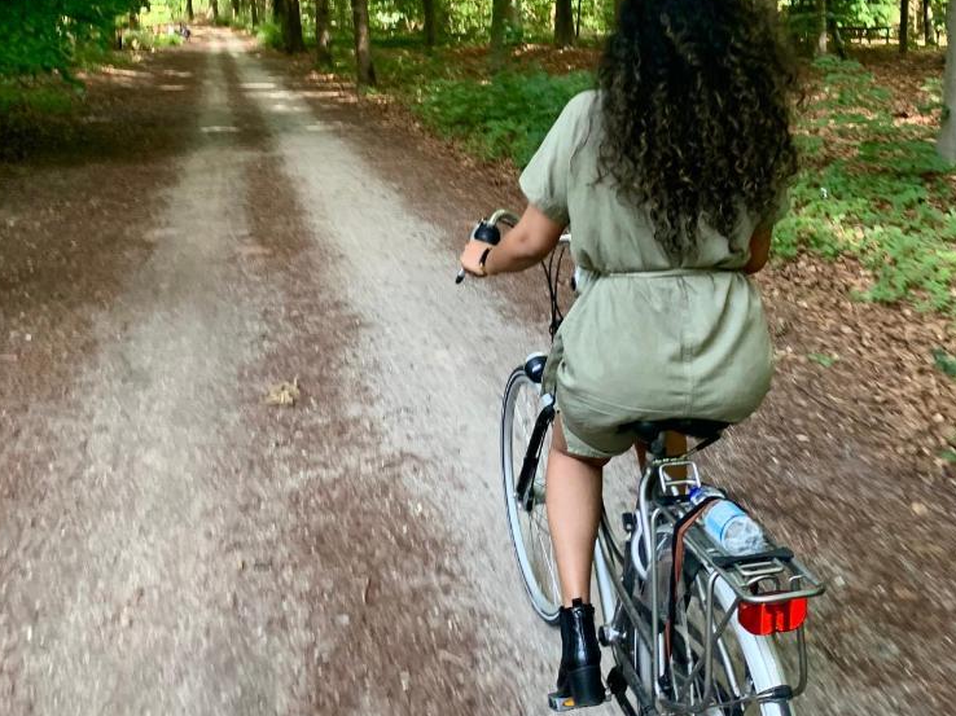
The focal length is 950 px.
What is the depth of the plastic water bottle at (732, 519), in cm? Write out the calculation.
Endpoints: (704, 490), (765, 551)
Physical span ≈ 18.9 cm
Span in the image = √((765 - 704)² + (551 - 490)²) = 86 px
Depth = focal length × physical span / span in the image = 950 × 18.9 / 86 = 208.8 cm
